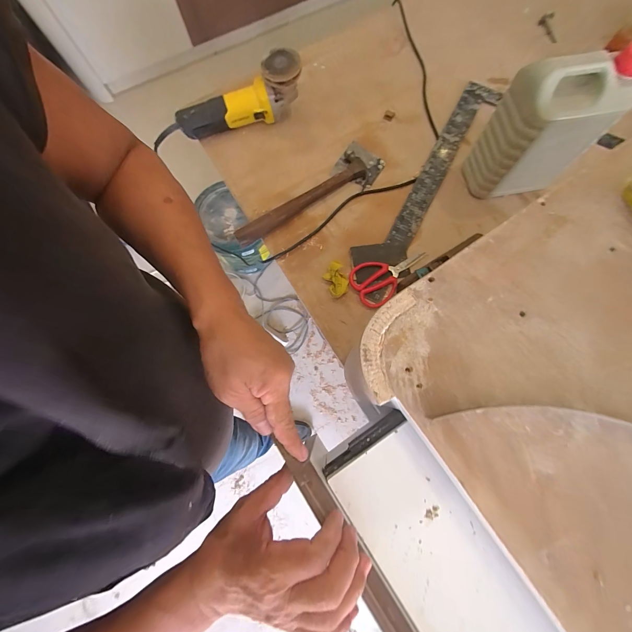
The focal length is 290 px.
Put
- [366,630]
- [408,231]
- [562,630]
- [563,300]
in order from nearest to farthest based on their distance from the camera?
[562,630] < [563,300] < [408,231] < [366,630]

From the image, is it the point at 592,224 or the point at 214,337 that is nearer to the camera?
the point at 214,337

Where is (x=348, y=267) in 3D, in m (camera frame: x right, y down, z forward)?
(0.065, -0.097, 0.582)

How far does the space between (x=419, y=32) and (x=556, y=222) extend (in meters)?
0.88

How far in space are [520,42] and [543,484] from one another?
1090 millimetres

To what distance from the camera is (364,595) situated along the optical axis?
0.816 ft

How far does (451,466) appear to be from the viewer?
0.911 feet

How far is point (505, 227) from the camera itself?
339mm

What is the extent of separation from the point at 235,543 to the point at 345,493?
113 mm

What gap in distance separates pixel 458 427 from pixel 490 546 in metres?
0.12

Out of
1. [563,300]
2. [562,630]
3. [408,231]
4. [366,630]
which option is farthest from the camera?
[366,630]

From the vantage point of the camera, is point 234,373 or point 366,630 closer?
point 234,373

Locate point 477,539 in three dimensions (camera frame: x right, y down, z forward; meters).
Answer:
(0.157, 0.217, 0.285)

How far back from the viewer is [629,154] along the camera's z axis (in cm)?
35.6

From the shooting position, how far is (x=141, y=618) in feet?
0.78

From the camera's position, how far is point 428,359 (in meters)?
0.30

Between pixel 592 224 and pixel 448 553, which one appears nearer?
pixel 448 553

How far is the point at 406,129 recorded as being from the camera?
68.8 cm

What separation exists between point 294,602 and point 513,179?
724 millimetres

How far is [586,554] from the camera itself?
25.5cm

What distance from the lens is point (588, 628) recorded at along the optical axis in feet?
0.78

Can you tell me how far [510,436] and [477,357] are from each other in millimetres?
78

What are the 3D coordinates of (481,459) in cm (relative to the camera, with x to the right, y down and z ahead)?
(15.7, 13.6, 27.8)
